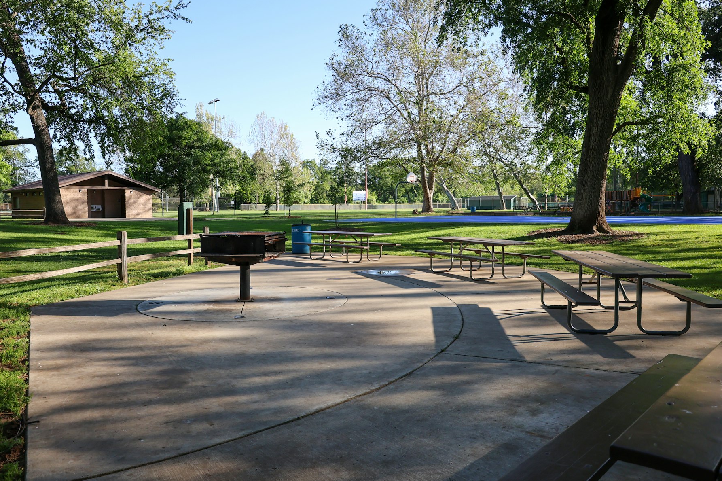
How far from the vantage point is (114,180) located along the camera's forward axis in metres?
42.7

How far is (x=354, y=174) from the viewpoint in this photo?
3935 cm

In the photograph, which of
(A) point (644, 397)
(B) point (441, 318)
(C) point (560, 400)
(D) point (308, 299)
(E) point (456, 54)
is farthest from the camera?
(E) point (456, 54)

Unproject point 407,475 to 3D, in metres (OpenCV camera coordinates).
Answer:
(0.26, 1.30, 2.84)

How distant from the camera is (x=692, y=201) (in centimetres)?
3681

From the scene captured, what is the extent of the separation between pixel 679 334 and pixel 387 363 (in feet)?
11.3

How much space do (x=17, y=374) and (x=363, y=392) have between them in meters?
3.24

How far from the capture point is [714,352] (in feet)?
10.4

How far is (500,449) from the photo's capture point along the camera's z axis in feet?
10.2

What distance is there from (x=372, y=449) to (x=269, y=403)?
3.58 ft

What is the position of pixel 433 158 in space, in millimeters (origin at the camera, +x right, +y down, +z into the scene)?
(5332, -6024, 37578)

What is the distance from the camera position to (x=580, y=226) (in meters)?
17.4

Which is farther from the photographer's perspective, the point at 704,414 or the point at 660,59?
the point at 660,59

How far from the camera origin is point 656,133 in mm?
21219

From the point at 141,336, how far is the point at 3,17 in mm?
22919

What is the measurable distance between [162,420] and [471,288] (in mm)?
6788

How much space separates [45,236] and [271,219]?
71.4 feet

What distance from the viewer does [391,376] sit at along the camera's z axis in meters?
4.56

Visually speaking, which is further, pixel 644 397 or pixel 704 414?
pixel 644 397

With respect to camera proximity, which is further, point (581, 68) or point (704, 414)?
point (581, 68)

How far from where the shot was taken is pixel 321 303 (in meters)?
7.92

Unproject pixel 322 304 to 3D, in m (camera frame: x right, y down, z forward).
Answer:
(-0.59, 0.97, 7.85)

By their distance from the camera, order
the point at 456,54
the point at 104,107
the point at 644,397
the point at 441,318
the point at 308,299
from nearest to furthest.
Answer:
the point at 644,397 → the point at 441,318 → the point at 308,299 → the point at 104,107 → the point at 456,54
